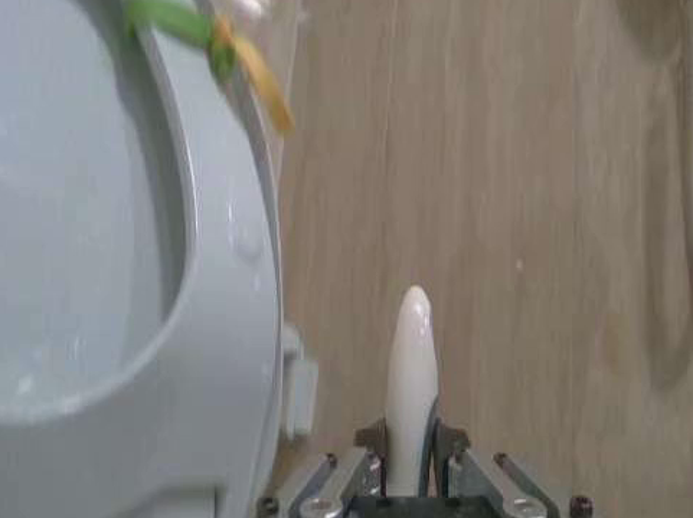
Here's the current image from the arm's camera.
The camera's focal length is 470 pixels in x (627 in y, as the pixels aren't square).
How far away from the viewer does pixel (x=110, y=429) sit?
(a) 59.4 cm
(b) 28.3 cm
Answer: b
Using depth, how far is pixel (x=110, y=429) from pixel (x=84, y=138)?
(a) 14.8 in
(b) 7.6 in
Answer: b
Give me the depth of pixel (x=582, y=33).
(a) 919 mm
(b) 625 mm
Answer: b
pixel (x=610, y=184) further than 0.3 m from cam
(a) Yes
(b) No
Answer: a
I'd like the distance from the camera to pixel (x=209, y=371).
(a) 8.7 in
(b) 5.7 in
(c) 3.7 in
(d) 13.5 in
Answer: d
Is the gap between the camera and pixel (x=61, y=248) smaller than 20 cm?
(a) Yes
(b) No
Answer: b
